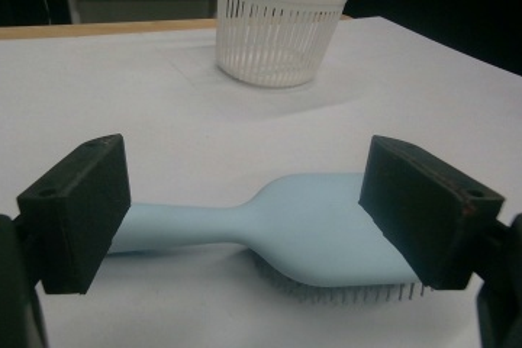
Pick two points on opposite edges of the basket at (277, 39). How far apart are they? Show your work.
True size ≈ 12.3 cm
Edges: (216, 44), (328, 44)
Apparent size = 328 - 216 = 112 px
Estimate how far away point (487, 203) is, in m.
0.069
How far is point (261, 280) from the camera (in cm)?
17.1
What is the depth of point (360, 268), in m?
0.150
